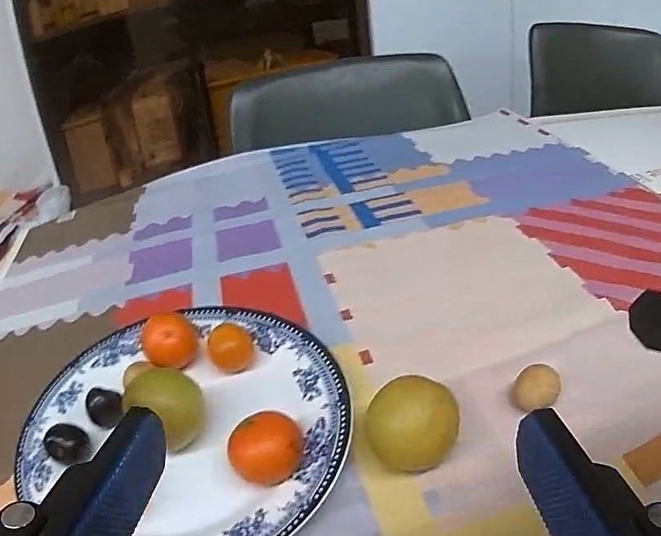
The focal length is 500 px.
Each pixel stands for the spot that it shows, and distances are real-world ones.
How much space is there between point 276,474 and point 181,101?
1.211 m

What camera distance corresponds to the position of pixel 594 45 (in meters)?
0.849

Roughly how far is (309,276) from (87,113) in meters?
1.083

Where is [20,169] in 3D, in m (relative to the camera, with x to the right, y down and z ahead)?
(-1.014, -0.327, 1.395)

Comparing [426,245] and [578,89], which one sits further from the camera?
[578,89]

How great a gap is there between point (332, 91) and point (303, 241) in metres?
0.336

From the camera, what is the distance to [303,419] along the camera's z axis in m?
0.280

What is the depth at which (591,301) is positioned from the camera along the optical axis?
346 mm

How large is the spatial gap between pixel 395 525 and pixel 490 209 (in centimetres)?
34.7

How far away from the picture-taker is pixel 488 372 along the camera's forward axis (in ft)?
0.995

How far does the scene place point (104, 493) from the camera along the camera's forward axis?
0.260 feet

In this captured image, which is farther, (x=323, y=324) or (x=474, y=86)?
(x=474, y=86)

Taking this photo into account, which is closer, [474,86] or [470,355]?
[470,355]

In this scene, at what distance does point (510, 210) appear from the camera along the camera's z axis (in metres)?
0.478

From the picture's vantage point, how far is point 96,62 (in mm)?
1154

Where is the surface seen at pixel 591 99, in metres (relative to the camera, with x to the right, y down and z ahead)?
(0.519, -0.342, 0.869)

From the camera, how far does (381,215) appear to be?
0.494 m

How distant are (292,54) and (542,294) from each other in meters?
1.167

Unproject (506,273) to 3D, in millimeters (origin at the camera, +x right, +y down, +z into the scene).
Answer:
(143, 4, 389)

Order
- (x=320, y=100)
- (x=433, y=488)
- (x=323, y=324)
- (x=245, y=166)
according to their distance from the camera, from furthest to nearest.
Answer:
(x=320, y=100), (x=245, y=166), (x=323, y=324), (x=433, y=488)

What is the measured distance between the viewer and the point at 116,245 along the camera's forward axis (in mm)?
512

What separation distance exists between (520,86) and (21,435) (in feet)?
4.399

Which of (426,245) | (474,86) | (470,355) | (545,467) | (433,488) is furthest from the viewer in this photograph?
(474,86)
